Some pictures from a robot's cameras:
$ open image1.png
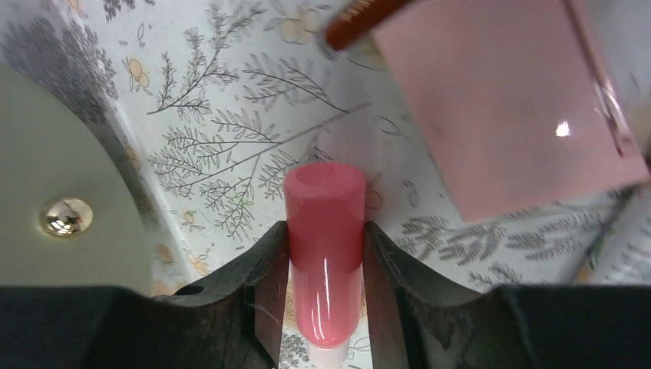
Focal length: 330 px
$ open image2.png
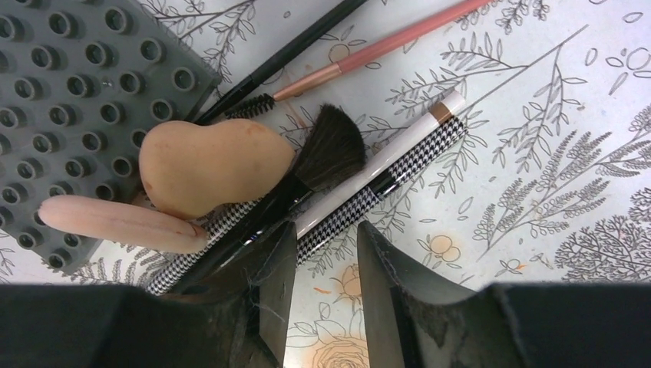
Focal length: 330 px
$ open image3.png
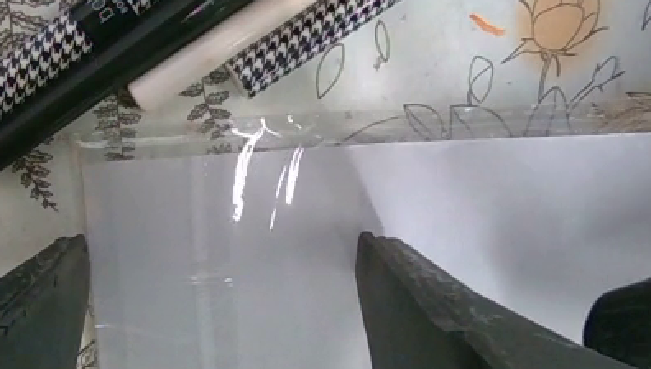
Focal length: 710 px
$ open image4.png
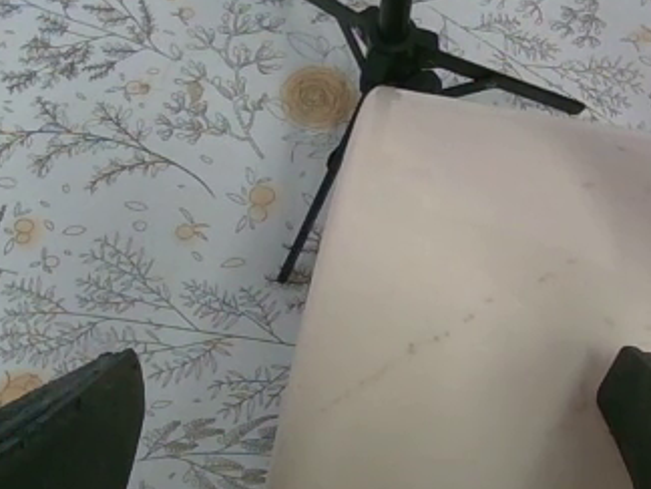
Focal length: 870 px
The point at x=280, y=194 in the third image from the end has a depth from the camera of 14.7 centimetres.
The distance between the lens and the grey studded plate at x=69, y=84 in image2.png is 13.5 centimetres.
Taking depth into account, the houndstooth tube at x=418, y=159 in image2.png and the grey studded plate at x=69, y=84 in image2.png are 14.8 centimetres apart.
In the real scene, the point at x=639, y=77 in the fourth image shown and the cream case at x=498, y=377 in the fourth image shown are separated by 37.6 centimetres, point to point.
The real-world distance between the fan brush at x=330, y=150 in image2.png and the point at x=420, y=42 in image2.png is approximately 5.6 centimetres.
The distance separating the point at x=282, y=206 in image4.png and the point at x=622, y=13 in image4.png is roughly 23.2 centimetres.
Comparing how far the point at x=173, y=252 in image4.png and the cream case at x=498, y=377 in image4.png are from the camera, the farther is the point at x=173, y=252 in image4.png.
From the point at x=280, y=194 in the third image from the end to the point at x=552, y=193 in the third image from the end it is 12.1 centimetres.
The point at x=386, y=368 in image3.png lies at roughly 13.3 centimetres from the camera.
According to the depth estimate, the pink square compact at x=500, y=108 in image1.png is 9.8 centimetres from the camera.
